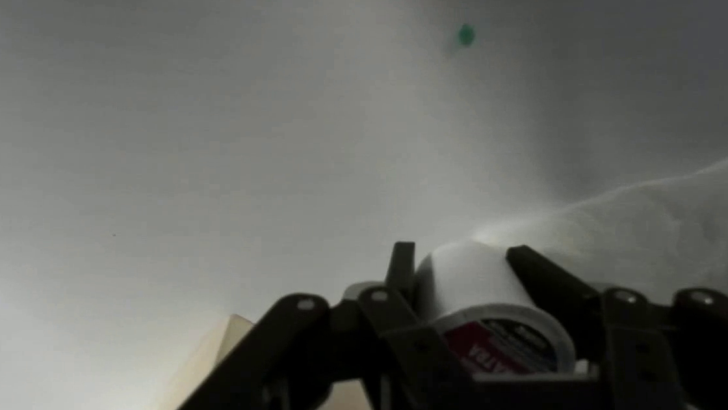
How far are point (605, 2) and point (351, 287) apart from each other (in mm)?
132

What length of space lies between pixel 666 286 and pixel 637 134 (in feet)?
0.239

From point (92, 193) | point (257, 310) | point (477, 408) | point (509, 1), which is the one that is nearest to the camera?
point (477, 408)

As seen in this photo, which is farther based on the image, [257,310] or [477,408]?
[257,310]

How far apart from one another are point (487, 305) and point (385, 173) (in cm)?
7.2

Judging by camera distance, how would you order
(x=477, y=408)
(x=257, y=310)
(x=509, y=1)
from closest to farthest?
(x=477, y=408) → (x=509, y=1) → (x=257, y=310)

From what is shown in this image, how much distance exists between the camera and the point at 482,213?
192mm

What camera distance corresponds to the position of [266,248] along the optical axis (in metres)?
0.194

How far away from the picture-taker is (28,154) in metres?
0.172

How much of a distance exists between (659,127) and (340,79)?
4.82 inches

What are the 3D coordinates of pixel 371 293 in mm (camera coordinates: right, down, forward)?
(2, 24, 128)

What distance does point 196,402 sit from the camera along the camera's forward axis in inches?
3.44

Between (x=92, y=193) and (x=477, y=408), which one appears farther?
(x=92, y=193)

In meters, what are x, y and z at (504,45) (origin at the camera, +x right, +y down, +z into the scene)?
(0.048, -0.055, 0.164)

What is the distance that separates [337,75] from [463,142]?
0.174 feet

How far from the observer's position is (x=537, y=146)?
18.1 centimetres

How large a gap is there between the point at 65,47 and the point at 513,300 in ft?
0.520

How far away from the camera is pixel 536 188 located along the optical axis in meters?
0.188

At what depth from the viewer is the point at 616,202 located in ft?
0.623

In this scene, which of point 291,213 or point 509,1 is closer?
point 509,1

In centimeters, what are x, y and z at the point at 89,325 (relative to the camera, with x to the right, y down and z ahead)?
(-11.6, 5.1, 20.5)

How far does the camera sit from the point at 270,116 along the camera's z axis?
170 mm

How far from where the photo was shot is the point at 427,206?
0.621 feet
